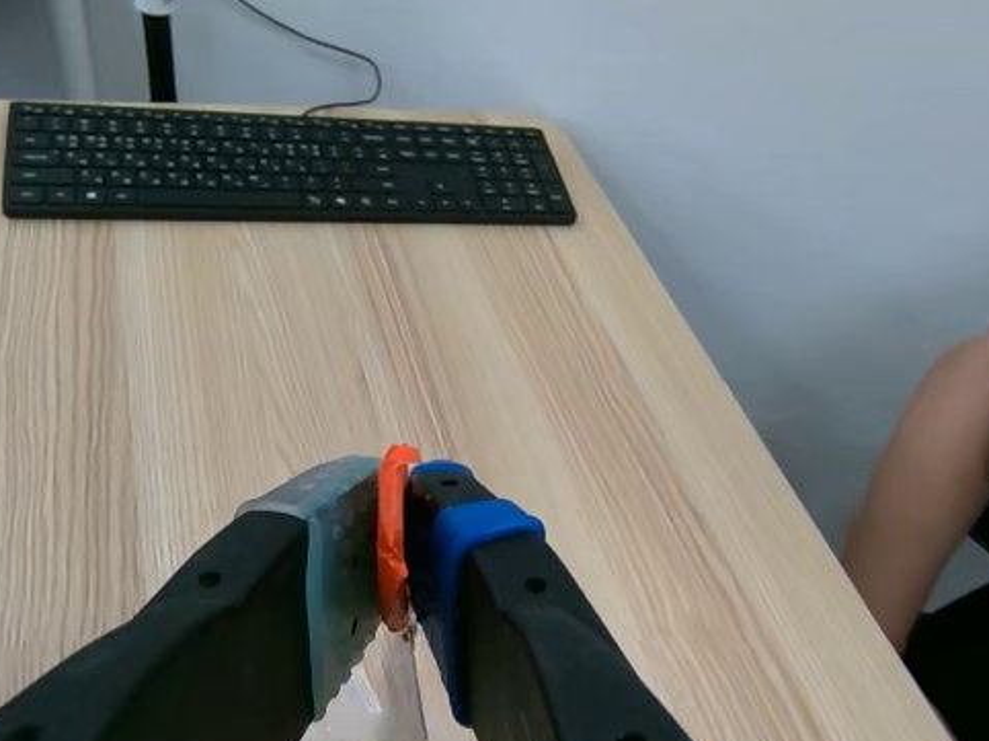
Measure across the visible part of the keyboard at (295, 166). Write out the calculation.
True size ≈ 40.8 cm
Opposite edges: (7, 159), (558, 174)
Apparent size = √((558 − 7)² + (174 − 159)²) = 551 px
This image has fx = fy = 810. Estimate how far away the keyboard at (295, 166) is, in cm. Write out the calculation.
Distance = focal length × true size / apparent size = 810 × 40.8 / 551 = 60.0 cm
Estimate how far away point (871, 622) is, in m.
0.472
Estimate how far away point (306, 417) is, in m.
0.478
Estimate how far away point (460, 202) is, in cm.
61.9
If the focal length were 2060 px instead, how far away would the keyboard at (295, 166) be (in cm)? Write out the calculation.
Distance = focal length × true size / apparent size = 2060 × 40.8 / 551 = 152.5 cm
